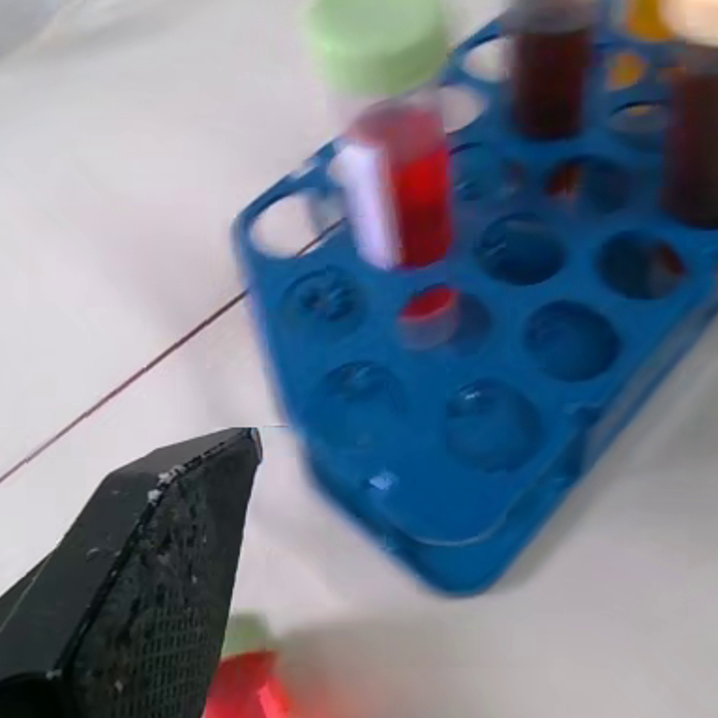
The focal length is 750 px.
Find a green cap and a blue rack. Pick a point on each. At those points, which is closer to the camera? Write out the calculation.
Green cap: pixel (377, 21), depth ≈ 17.0 cm
Blue rack: pixel (452, 445), depth ≈ 20.0 cm
Depths: 17.0 < 20.0
Closer: green cap
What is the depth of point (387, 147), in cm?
18.8
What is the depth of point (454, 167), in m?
0.249
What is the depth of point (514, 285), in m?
0.234
